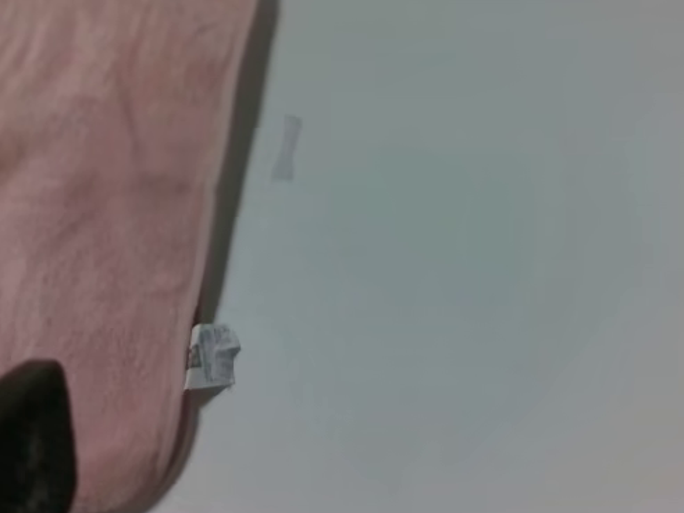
**Because of the towel at (84, 42), which side of the frame is the safe lane, left or right?
[A] left
[B] right**
[B]

**To group a napkin with the towel at (84, 42), which side of the photo, right or left, should it be placed on?
[A] left
[B] right**
[A]

**Would the white tag at (214, 348) be in the half of this photo touching the neighbouring image if the neighbour went on the right?
[A] yes
[B] no**
[B]

